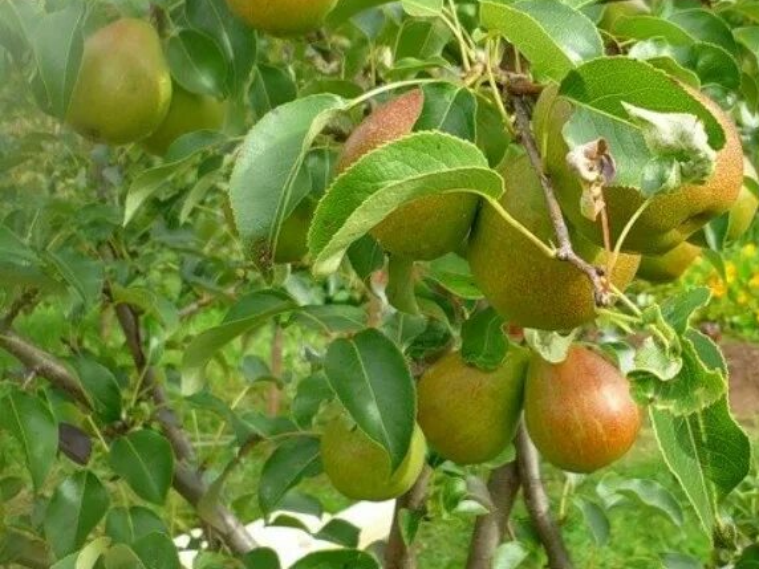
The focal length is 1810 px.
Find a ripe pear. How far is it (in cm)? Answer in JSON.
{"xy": [628, 200], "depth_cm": 71.5}
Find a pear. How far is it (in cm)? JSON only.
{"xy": [528, 264], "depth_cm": 74.3}
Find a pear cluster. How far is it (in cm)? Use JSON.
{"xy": [491, 421], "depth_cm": 96.3}
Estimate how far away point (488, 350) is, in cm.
92.6
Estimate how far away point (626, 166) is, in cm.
70.0
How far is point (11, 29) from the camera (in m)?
1.03
